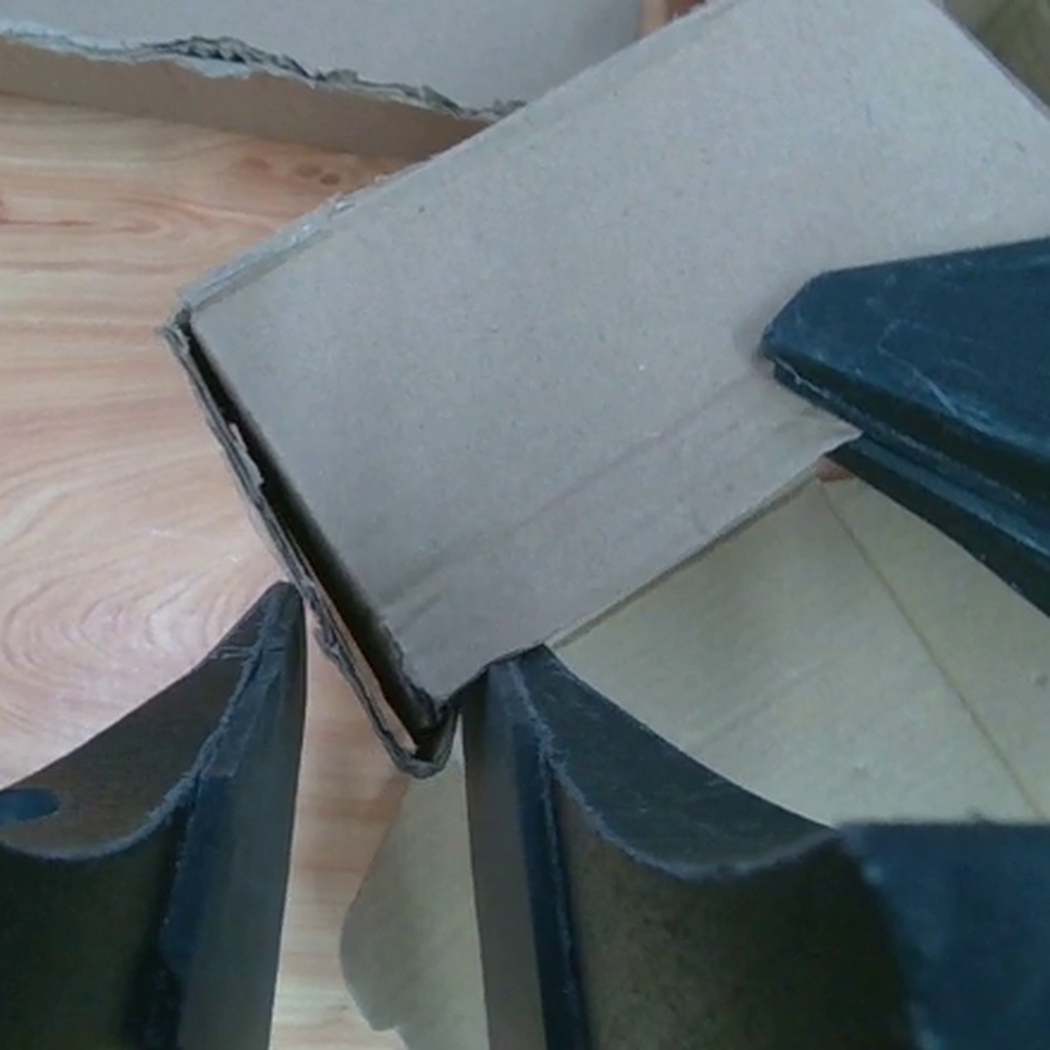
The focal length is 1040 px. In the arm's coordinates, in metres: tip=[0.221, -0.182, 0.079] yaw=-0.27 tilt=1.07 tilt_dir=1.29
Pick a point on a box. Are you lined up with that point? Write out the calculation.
Box: at (502, 416)
Where the gripper would land, going straight down: (380, 608)
Offset right in the image ~ 0.013 m
Offset up in the image ~ 0.020 m
Image right, in the arm's axes = (cos(yaw), sin(yaw)) = (cos(-0.27), sin(-0.27)) = (0.964, -0.267)
Image up, in the arm's axes = (-sin(yaw), cos(yaw)) = (0.267, 0.964)
Move = offset right * image right + offset up * image up = 0.013 * (0.964, -0.267) + 0.020 * (0.267, 0.964) = (0.018, 0.016) m
Target = tip + move = (0.221, -0.182) + (0.018, 0.016) = (0.239, -0.166) m
Distance to move = sqrt(0.018**2 + 0.016**2) = 0.024 m
Lined up (within 0.02 m)? 0.024 >= 0.02, so no
